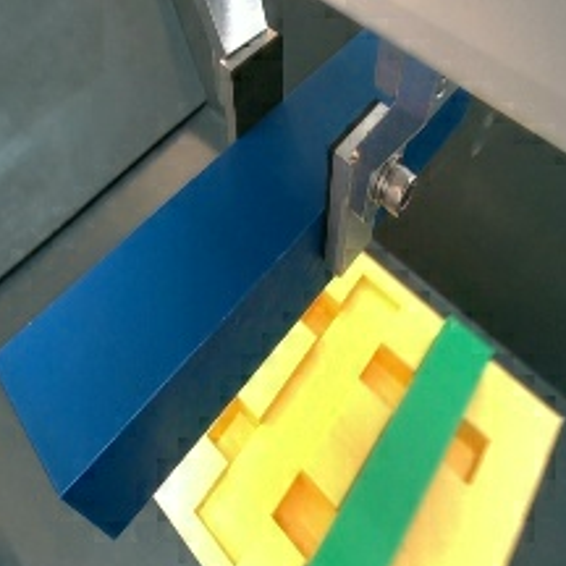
How far from the camera would you say the spot at (410, 389) is, in mm? Return JSON. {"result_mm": 288}
I want to know how far the spot at (300, 438) is from the camera. Use mm. Return JSON. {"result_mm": 306}
Could you figure out which of the spot at (142, 108) and the spot at (239, 499) is farther away? Return JSON. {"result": "spot at (142, 108)"}
Is the spot at (148, 37) nearer to the point the photo was taken from than the spot at (106, 336)? Return JSON. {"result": false}
How far off is the spot at (218, 546) from whoever took this picture, in mm? Return JSON. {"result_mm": 266}
